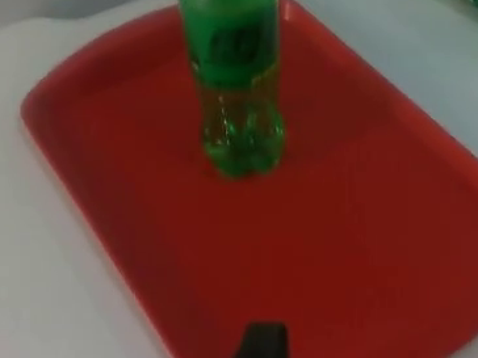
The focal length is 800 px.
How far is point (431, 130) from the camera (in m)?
0.602
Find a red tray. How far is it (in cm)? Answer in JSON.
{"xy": [414, 260], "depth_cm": 53.1}
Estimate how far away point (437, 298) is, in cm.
51.1
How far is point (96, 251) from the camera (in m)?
0.546
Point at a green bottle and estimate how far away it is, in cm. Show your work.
Pixel: (231, 22)
Edges: (181, 13), (278, 4)
Size in pixels = sqrt((278 - 181)^2 + (13 - 4)^2) = 97 px
Real size: about 5.8 cm
Depth = focal length * real size / size in pixels = 800 * 5.8 / 97 = 47.8 cm
